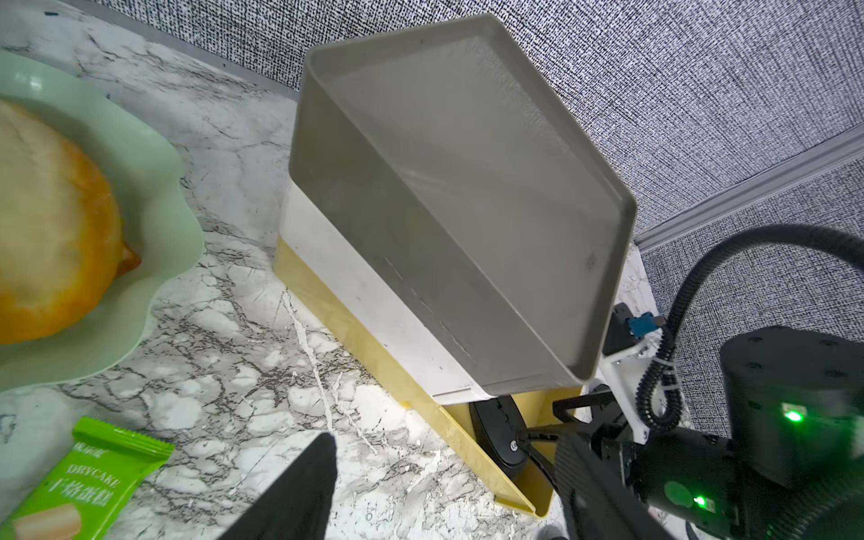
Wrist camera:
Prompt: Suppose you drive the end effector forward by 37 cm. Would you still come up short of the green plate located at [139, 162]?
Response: no

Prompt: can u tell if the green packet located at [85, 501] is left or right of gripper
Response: Left for the green packet located at [85, 501].

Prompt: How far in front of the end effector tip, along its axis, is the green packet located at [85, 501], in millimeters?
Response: I'd say 40 mm.

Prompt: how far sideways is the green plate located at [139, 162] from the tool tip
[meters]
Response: Roughly 0.224 m left for the green plate located at [139, 162].

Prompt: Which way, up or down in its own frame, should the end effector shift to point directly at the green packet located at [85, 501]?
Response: For pointing at the green packet located at [85, 501], the required vertical shift in the end effector's frame is down.

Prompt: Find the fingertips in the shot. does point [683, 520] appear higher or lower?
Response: In the shot, point [683, 520] appears lower than the fingertips.

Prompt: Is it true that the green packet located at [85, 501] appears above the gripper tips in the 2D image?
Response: No.

